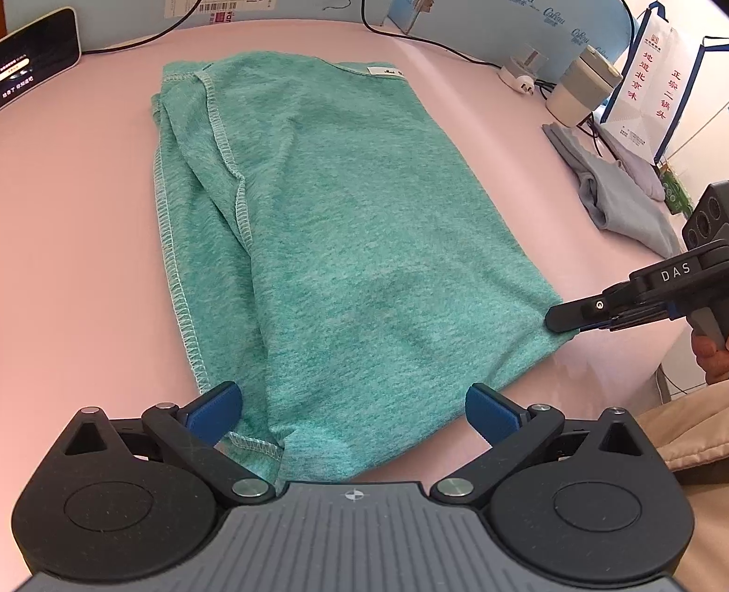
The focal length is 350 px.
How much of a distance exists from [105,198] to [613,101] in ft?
2.57

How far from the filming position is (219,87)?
0.18 m

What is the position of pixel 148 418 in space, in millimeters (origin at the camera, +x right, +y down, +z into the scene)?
(-61, 34, 80)

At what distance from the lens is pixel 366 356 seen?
0.16m

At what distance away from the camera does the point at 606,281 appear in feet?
1.00

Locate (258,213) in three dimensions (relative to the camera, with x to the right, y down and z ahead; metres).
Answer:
(-0.052, -0.041, 0.164)

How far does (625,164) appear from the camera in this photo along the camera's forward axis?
51.6 cm

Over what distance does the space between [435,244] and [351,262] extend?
64 mm

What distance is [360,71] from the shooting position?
0.26 metres

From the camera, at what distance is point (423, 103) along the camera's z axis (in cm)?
31.2

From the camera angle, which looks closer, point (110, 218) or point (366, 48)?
point (110, 218)

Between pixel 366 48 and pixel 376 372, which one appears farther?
pixel 366 48

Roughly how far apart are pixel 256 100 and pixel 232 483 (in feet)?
0.72

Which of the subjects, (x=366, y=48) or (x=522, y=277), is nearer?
(x=522, y=277)

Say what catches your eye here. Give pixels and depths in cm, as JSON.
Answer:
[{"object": "pink worktop", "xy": [73, 252], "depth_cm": 14.4}, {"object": "teal knit garment", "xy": [334, 243], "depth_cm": 18.2}]

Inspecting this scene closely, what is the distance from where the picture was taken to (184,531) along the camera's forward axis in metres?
0.04

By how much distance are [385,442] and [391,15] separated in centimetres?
56.5

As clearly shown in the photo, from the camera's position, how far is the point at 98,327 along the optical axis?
0.14 meters
